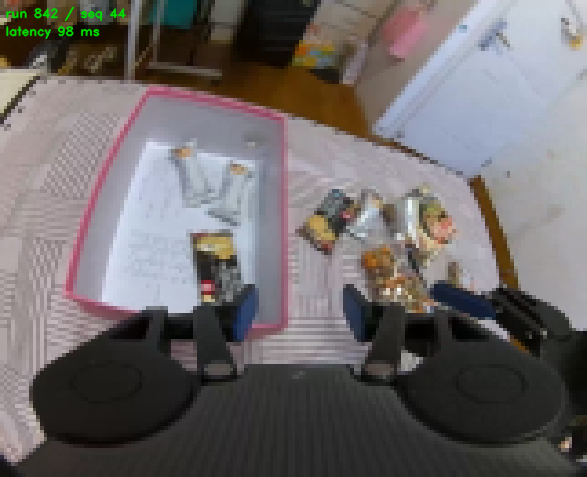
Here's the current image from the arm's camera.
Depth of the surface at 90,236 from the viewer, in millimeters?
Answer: 222
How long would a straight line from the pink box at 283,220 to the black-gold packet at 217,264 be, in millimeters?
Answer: 107
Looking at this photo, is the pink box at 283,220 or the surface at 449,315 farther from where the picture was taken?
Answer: pink box at 283,220
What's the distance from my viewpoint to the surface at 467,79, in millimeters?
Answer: 1093
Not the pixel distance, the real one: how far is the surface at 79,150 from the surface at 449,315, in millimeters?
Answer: 487
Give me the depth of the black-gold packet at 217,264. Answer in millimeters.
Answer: 333
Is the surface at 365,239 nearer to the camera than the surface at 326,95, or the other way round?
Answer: surface at 365,239
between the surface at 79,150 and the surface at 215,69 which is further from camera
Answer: surface at 215,69
